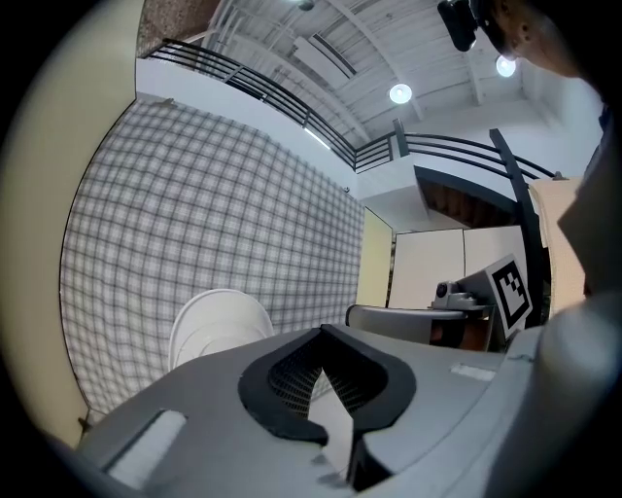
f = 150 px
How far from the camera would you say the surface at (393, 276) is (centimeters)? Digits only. 179.5
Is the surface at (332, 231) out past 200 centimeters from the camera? no
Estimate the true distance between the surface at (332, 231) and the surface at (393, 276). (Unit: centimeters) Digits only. 129.5
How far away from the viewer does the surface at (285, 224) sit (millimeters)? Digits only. 775
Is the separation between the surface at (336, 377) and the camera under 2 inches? no
